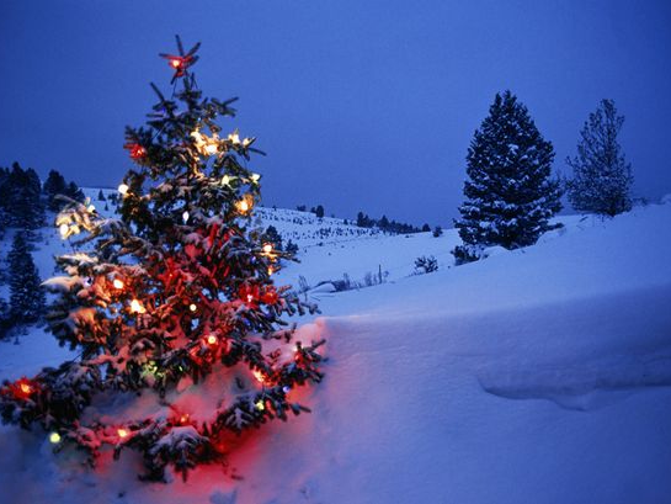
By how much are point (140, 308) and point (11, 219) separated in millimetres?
39277

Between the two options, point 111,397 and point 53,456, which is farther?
point 111,397

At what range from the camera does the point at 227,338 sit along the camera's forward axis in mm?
3226

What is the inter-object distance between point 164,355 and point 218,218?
132 centimetres

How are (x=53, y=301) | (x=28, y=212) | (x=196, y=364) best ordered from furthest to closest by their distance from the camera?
(x=28, y=212) → (x=196, y=364) → (x=53, y=301)

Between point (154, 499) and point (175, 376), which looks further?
point (175, 376)

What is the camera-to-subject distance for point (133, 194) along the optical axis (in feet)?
11.1

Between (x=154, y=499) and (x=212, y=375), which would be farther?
(x=212, y=375)

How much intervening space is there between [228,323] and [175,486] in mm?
1393

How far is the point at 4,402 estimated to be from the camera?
278 centimetres

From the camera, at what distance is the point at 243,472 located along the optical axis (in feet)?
10.2

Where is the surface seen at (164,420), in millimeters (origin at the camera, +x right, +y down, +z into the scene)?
(-1437, 1414, 2907)

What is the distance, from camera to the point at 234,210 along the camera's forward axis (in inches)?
146

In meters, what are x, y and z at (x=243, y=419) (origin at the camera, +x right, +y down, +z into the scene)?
(-0.79, 1.42, 2.97)

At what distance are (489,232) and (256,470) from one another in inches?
669

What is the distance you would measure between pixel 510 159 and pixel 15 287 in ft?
91.3

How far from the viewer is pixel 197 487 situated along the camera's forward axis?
115 inches

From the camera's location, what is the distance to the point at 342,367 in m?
4.01

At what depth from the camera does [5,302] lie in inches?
779

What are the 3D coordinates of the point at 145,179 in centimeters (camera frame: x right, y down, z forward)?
(-192, -73, 351)

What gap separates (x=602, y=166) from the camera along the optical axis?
60.9 ft

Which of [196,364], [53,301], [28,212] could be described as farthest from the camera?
[28,212]

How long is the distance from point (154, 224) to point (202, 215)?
0.58 meters
